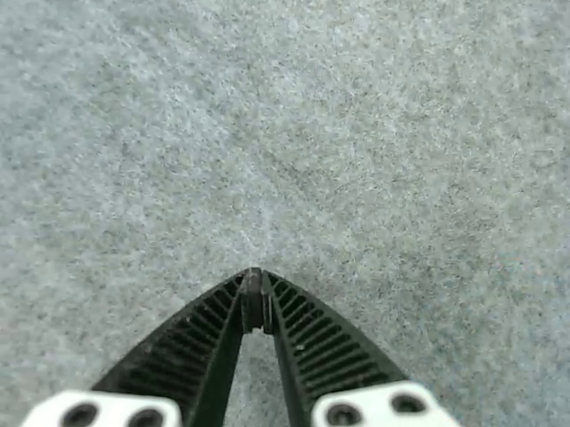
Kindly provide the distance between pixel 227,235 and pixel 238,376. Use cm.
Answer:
5.1
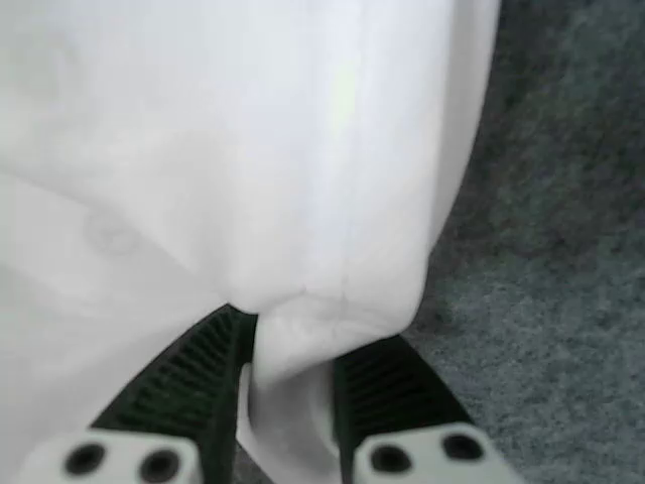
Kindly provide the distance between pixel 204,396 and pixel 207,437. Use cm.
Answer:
1.0
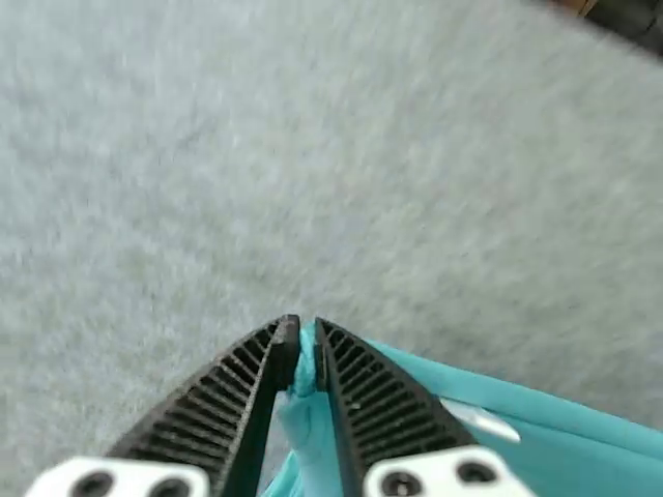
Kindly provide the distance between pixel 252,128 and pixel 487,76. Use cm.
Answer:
17.5
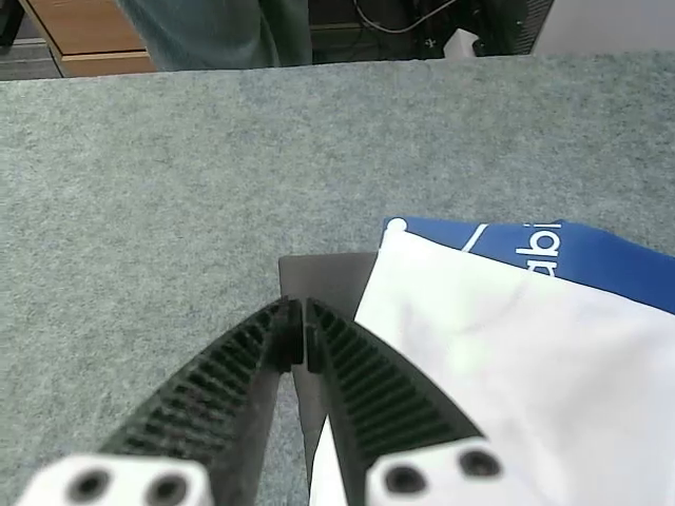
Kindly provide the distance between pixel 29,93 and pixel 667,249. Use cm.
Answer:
48.6
